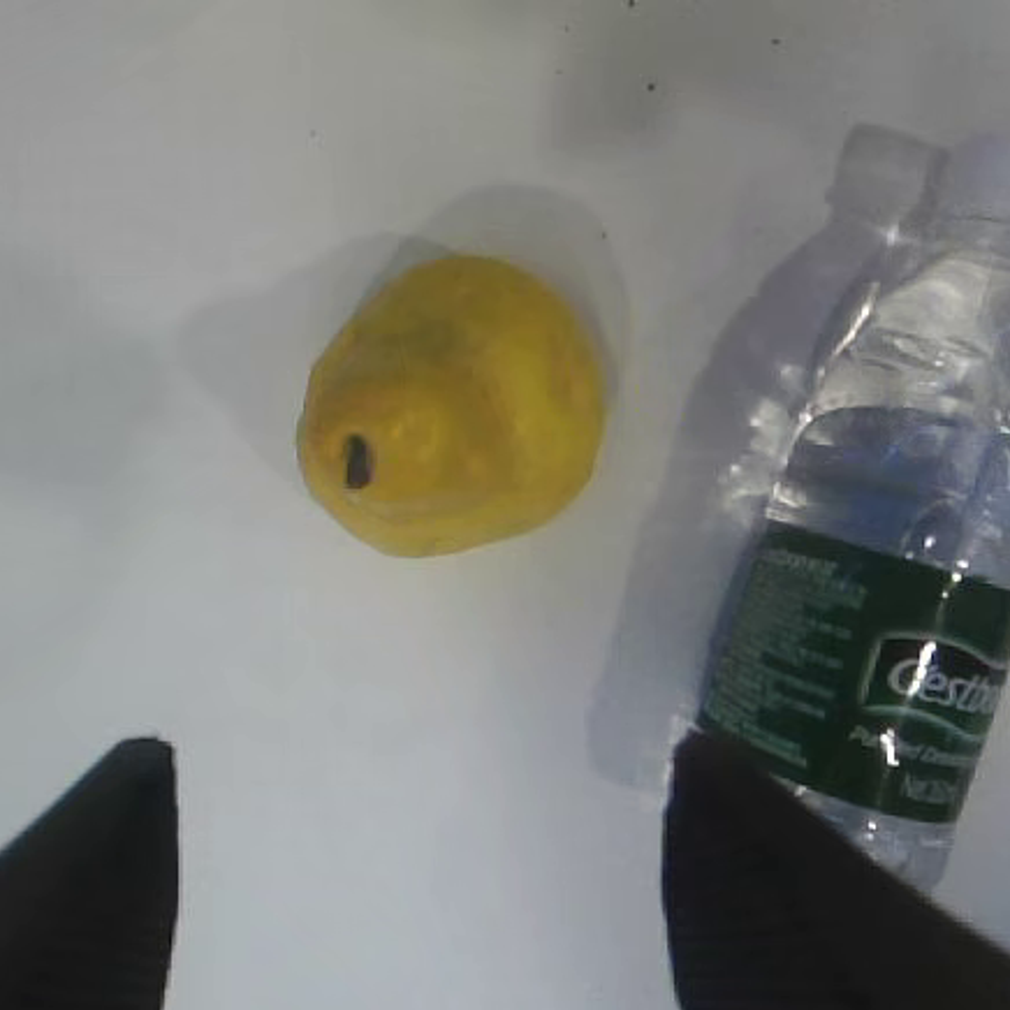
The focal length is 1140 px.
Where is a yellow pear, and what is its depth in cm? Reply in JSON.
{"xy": [452, 422], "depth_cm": 22.9}
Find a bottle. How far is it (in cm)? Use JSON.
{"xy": [916, 503], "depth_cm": 24.8}
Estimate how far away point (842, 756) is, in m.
0.249
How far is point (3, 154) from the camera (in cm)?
31.2
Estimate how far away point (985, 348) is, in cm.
25.2
